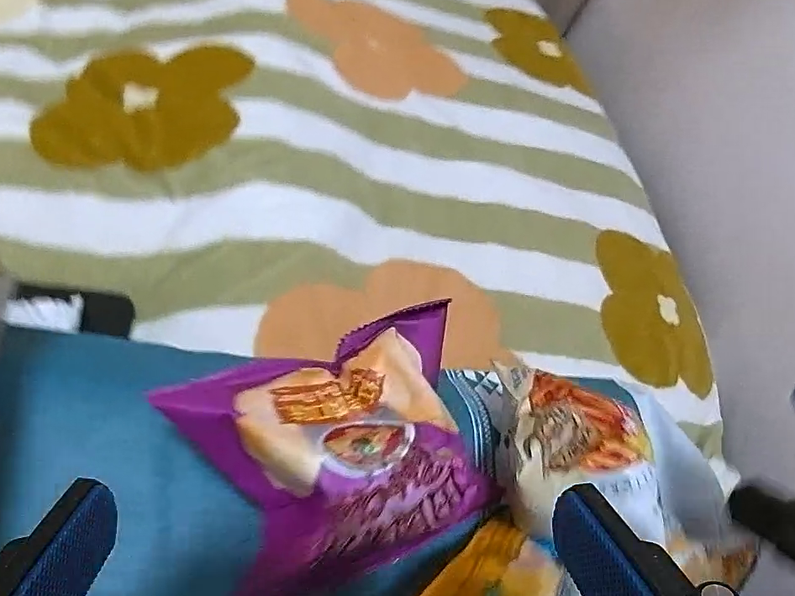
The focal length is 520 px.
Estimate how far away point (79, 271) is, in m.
0.442
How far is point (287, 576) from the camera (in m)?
0.177
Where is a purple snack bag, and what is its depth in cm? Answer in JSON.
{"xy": [348, 452], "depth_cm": 17.7}
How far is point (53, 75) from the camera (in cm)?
55.9
